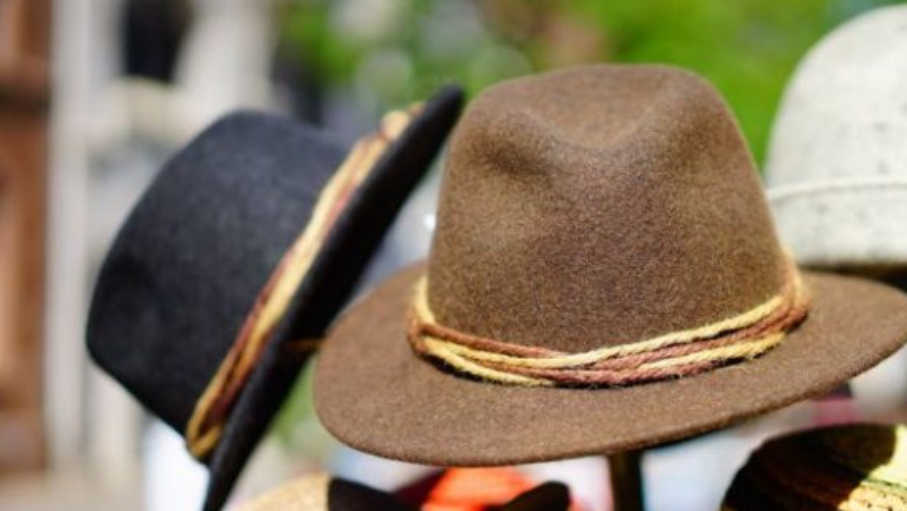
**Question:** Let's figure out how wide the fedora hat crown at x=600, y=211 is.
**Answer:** Maybe 15.0 centimeters.

